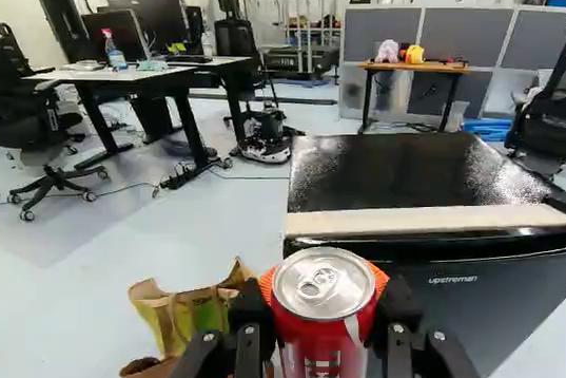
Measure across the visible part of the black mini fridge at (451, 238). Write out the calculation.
Real span ~ 60.1 cm
Endpoints: (294, 142), (559, 304)
Span in pixels = sqrt((559 - 294)**2 + (304 - 142)**2) = 311 px
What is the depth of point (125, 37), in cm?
165.3
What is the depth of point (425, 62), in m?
2.531
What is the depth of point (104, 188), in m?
2.034
